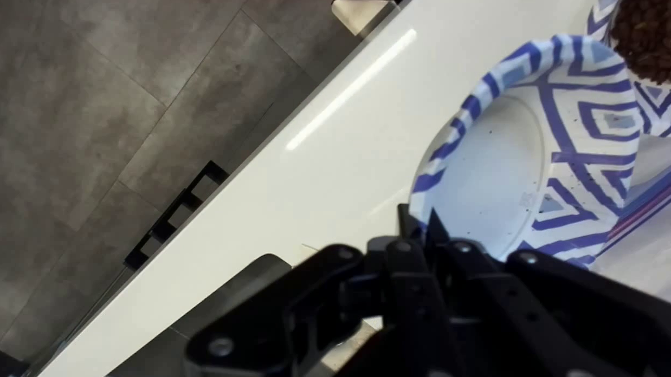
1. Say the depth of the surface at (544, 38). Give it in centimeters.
It's 28.4 cm away.
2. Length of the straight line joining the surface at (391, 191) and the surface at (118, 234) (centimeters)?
Just about 175.9 cm.
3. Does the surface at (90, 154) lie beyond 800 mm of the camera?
yes
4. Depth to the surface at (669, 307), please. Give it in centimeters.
Roughly 9.7 cm from the viewpoint.
